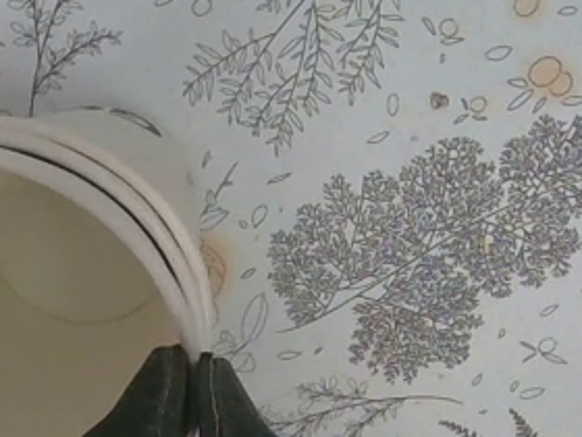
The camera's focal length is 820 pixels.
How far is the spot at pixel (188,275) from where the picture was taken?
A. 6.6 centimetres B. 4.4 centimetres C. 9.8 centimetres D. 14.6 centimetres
D. 14.6 centimetres
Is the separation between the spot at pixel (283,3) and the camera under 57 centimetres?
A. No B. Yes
B. Yes
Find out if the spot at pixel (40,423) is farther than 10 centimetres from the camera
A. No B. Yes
B. Yes
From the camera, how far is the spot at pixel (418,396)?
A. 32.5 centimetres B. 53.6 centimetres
A. 32.5 centimetres
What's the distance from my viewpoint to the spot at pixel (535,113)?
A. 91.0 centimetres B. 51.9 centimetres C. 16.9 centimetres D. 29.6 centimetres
D. 29.6 centimetres
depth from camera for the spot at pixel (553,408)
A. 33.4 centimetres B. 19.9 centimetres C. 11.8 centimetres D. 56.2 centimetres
A. 33.4 centimetres
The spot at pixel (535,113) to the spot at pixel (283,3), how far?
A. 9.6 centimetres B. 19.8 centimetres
A. 9.6 centimetres
